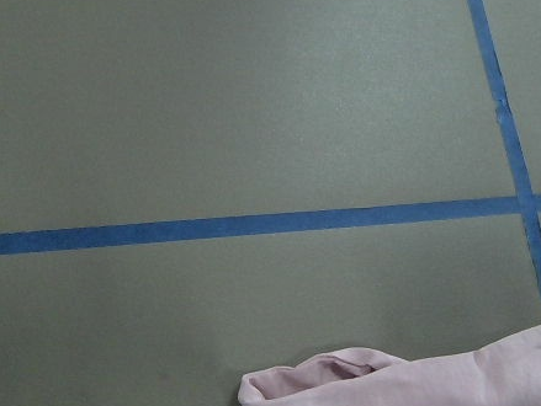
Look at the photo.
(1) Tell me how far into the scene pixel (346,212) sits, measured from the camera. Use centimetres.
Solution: 28.9
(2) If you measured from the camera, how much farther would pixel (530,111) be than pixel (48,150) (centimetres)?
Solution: 4.5
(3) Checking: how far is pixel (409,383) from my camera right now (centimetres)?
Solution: 26.5
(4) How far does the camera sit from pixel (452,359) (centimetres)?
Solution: 27.2
